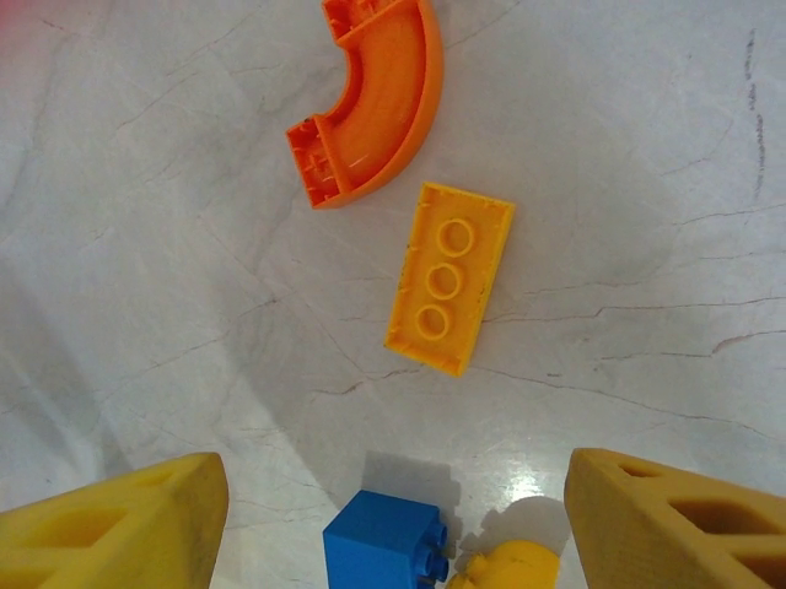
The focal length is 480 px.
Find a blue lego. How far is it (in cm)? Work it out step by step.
Pixel: (388, 545)
Edges: (323, 539), (446, 539)
Size in pixels = 446 - 323 = 123 px
Real size ≈ 5.0 cm
Depth = focal length × real size / size in pixels = 480 × 5.0 / 123 = 19.5 cm
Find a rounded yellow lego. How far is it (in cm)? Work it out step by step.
Pixel: (511, 567)
Edges: (466, 564), (559, 564)
Size in pixels = 559 - 466 = 93 px
Real size ≈ 3.5 cm
Depth = focal length × real size / size in pixels = 480 × 3.5 / 93 = 18.1 cm
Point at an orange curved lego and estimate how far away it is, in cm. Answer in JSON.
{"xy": [369, 106], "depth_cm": 17.2}
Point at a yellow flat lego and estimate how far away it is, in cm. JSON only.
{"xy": [448, 279], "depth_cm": 17.3}
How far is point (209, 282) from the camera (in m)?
0.24
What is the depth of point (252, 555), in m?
0.26
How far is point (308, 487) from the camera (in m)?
0.23
